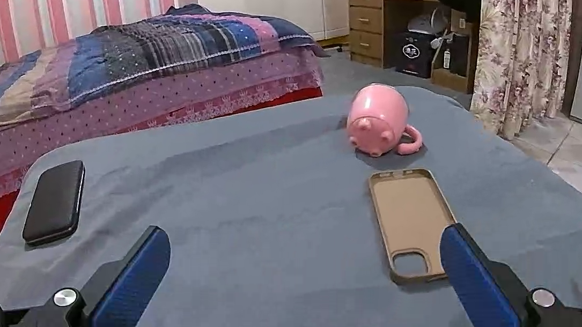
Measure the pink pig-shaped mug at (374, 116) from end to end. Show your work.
True size ≈ 8.8 cm
Endpoints: (362, 88), (390, 150)
Apparent size = √((390 - 362)² + (150 - 88)²) = 68 px
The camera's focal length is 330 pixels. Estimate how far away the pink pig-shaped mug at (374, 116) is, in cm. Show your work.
Distance = focal length · true size / apparent size = 330 · 8.8 / 68 = 42.7 cm
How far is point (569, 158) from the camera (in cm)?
118.4
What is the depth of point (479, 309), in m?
0.08
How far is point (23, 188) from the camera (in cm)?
37.6
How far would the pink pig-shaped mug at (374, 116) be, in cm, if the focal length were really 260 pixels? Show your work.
Distance = focal length · true size / apparent size = 260 · 8.8 / 68 = 33.6 cm
